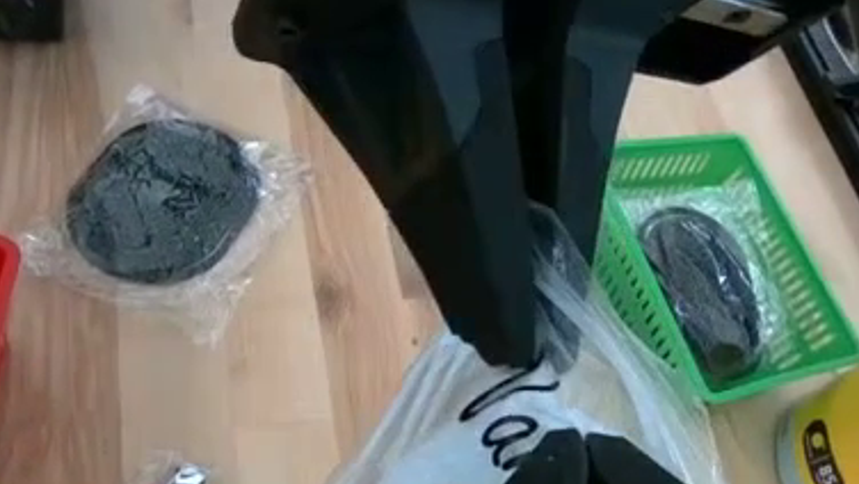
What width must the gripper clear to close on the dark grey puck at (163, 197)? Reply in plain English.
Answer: Side to side, the width of the dark grey puck at (163, 197) is about 7.4 cm.
